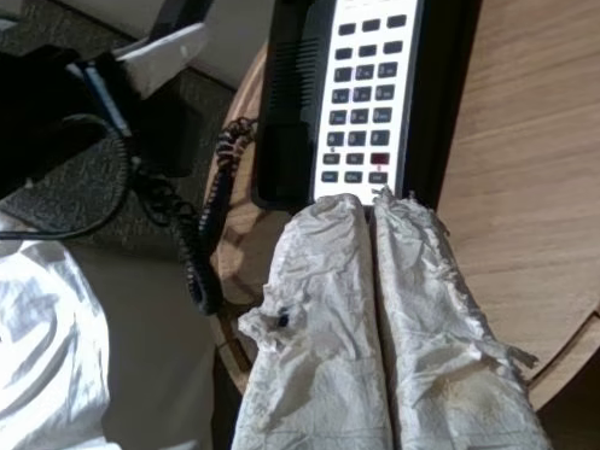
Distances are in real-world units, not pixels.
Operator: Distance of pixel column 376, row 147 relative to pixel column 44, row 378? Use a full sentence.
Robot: The vector from pixel column 44, row 378 to pixel column 376, row 147 has a length of 21.2 inches.
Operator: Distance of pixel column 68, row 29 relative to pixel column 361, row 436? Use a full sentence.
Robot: The vector from pixel column 361, row 436 to pixel column 68, row 29 has a length of 35.7 inches.
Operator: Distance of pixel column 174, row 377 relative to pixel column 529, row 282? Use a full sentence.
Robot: The vector from pixel column 529, row 282 to pixel column 174, row 377 has a length of 24.5 inches.
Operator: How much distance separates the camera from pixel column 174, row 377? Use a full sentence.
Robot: The photo places pixel column 174, row 377 at a depth of 38.4 inches.
